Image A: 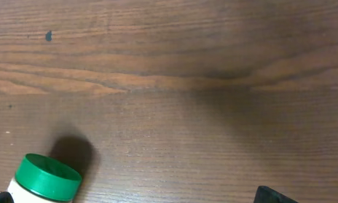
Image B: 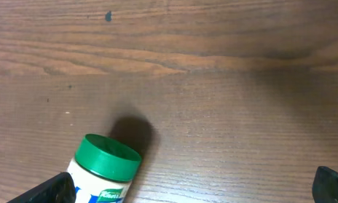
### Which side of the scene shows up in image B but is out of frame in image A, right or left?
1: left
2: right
1

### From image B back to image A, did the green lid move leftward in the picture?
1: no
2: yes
2

